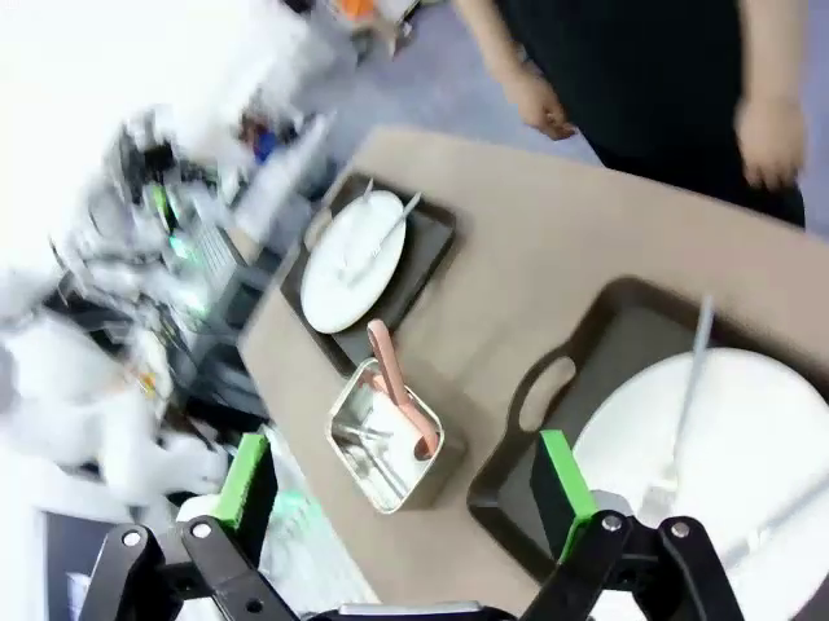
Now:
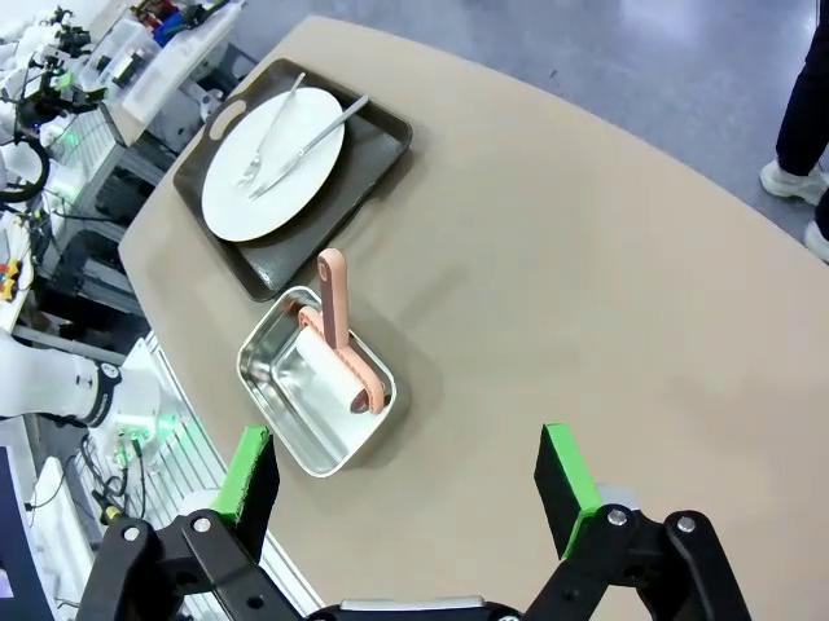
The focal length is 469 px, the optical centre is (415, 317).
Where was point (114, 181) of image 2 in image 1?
[244, 298]
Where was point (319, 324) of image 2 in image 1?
[385, 387]
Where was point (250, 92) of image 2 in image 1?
[332, 204]
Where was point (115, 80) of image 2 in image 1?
[228, 204]
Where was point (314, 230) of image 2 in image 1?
[389, 315]
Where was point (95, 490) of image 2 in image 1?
hidden
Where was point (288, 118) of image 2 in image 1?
[363, 220]
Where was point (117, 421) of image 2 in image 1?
hidden
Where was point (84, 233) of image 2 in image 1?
[219, 347]
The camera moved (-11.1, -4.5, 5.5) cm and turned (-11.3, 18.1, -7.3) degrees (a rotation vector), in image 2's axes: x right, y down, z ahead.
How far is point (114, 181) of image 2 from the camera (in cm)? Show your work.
Same point in image 1: (244, 298)
Lens distortion: too large to triangulate
Estimated depth ≈ 178.0 cm
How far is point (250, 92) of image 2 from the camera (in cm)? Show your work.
Same point in image 1: (332, 204)
Lens distortion: too large to triangulate
Estimated depth ≈ 72.2 cm
